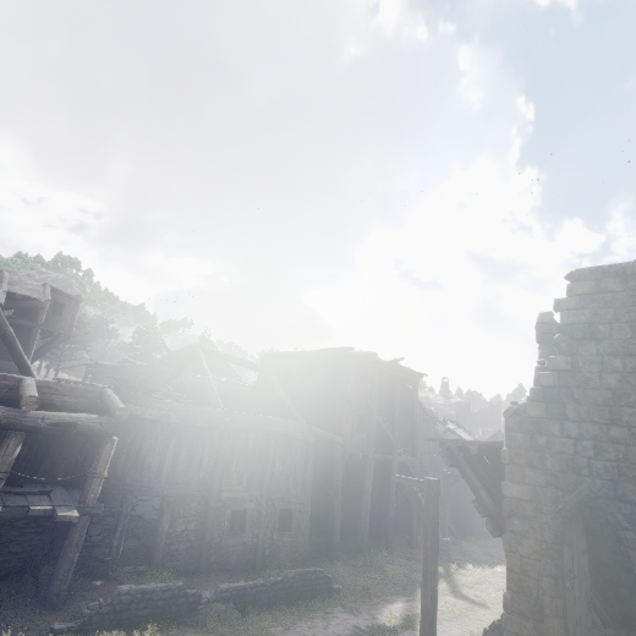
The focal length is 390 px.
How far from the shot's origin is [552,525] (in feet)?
31.0

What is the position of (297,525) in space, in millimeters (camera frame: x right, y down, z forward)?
(-853, 9449, 18501)

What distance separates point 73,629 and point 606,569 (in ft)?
50.5

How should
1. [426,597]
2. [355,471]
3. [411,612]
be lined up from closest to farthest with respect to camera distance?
[426,597] → [411,612] → [355,471]

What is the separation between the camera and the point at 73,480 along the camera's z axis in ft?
43.6

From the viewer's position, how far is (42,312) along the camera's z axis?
26.9 meters

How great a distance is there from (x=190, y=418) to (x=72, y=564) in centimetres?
565

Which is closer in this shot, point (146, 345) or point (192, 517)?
point (192, 517)

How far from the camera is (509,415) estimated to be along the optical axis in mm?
10730

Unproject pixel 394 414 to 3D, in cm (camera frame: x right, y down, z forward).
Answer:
(492, 607, 2494)

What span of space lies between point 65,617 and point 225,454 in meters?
6.94

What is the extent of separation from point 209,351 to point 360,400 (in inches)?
350

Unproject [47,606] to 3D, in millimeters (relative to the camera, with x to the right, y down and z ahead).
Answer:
(-6849, 7309, 10777)

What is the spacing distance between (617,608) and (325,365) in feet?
53.1

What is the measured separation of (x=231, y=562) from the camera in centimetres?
1625

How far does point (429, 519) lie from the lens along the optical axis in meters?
10.1

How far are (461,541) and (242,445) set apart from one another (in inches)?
691

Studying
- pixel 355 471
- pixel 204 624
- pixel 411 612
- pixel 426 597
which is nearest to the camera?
pixel 426 597

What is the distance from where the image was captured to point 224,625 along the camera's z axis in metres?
11.3

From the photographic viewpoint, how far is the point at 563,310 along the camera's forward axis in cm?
1044

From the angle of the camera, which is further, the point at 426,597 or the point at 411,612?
the point at 411,612

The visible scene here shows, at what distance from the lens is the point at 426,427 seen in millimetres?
30806

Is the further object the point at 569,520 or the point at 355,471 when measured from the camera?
the point at 355,471
